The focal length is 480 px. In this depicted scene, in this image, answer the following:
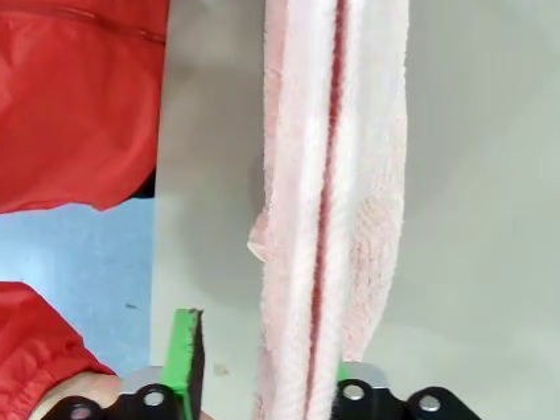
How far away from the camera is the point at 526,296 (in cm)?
42.8

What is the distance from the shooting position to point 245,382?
0.544m

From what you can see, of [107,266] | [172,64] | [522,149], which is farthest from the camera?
[107,266]

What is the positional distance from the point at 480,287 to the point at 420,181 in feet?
0.397

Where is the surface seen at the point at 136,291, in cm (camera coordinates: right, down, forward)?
(-51.9, 29.6, 167.1)

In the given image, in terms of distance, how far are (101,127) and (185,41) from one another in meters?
0.145

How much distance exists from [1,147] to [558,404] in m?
0.599

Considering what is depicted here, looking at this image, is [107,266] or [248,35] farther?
[107,266]

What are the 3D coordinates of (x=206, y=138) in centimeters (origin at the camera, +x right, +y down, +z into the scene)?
(-8.1, -8.0, 52.5)

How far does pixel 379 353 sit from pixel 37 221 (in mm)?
1739

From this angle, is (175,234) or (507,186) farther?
(175,234)

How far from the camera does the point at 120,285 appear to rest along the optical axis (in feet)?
5.555

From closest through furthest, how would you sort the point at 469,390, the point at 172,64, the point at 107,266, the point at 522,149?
the point at 522,149 → the point at 469,390 → the point at 172,64 → the point at 107,266

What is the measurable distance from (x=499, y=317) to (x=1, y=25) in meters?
0.525

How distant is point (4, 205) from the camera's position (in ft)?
1.365

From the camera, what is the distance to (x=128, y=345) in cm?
171.9

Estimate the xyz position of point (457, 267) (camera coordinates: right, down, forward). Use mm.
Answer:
(175, 56, 449)

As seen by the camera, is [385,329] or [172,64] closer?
[385,329]

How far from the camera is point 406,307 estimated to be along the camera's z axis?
1.544 feet

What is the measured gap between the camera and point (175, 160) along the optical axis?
1.779 feet

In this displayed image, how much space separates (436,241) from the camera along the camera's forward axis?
0.454 metres

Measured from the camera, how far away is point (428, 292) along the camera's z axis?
0.462 m

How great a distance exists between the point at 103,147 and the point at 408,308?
1.180ft
